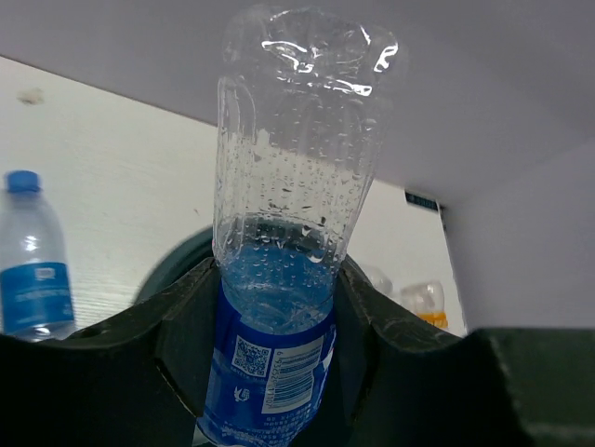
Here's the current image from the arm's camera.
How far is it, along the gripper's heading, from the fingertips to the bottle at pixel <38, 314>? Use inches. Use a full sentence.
The axial distance from the jaws to the bottle at pixel <38, 314> is 3.0 in.

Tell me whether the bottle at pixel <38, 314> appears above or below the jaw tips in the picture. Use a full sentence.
The bottle at pixel <38, 314> appears below the jaw tips in the picture.

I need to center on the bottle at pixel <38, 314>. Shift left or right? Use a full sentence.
Compared with the jaws, the bottle at pixel <38, 314> is off to the left.

